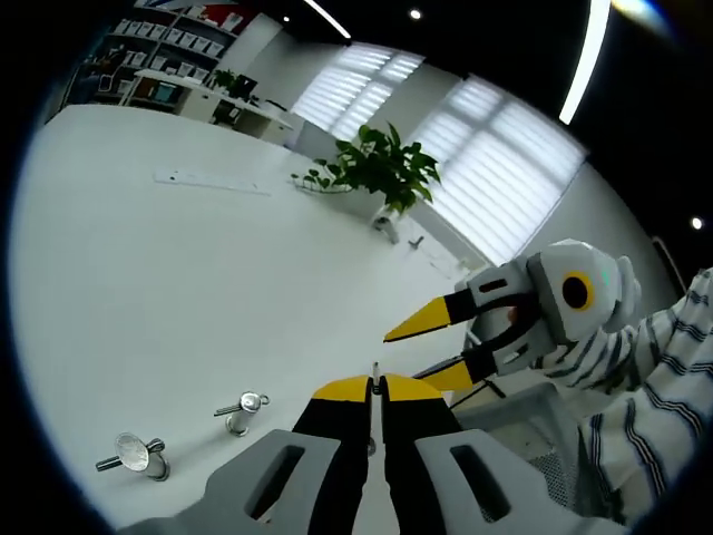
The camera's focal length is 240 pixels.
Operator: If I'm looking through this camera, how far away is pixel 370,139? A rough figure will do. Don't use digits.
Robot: seventy-seven centimetres
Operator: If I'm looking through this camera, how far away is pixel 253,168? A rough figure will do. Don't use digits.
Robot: fifty-seven centimetres
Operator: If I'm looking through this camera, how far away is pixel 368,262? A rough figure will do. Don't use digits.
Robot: fifty-seven centimetres
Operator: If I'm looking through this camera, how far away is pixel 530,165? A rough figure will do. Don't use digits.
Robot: one hundred eighty-nine centimetres
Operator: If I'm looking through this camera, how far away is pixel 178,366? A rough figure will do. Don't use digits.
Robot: fourteen centimetres
